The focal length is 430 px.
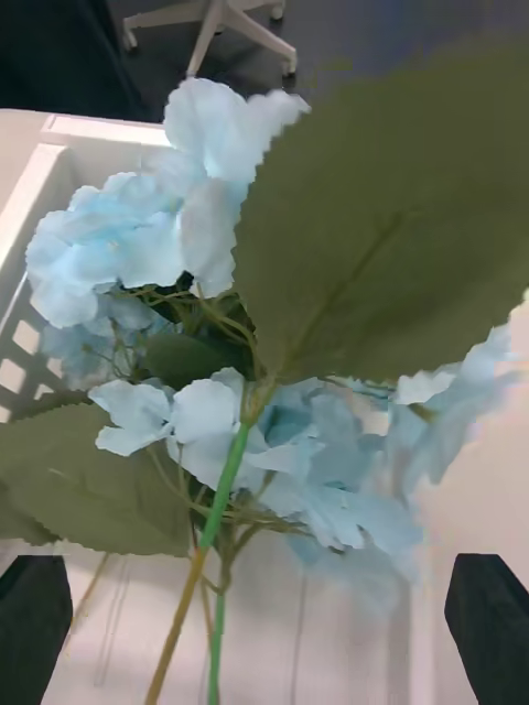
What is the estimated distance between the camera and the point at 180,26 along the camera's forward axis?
68.11 inches

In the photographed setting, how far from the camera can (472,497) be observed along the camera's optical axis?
298mm

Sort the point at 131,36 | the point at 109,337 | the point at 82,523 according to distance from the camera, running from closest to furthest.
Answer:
the point at 82,523, the point at 109,337, the point at 131,36

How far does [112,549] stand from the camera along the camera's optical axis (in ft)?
0.773

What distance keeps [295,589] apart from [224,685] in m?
0.064

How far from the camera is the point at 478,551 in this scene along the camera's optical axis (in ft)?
0.932

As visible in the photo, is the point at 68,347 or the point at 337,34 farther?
the point at 337,34

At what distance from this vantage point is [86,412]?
24.2 centimetres

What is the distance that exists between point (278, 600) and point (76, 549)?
0.128m

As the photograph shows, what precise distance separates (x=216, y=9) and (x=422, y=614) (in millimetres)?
1891

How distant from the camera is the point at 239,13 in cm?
154.6

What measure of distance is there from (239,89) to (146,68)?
0.367m

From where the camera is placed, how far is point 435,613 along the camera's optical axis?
0.268m

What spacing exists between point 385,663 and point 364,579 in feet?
0.143

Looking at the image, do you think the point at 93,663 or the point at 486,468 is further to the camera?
the point at 486,468

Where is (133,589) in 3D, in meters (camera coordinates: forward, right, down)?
(0.259, -0.077, 0.144)

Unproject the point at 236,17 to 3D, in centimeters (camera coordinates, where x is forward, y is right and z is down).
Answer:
(155.2, -9.3, -122.2)

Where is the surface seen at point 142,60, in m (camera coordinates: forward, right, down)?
(1.636, -0.456, -1.123)

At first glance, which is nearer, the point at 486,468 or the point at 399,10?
the point at 486,468

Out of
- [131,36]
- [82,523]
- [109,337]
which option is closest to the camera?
[82,523]

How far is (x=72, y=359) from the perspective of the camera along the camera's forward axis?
0.958ft

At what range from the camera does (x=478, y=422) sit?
32.0cm

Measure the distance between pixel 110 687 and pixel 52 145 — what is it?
32.3 cm
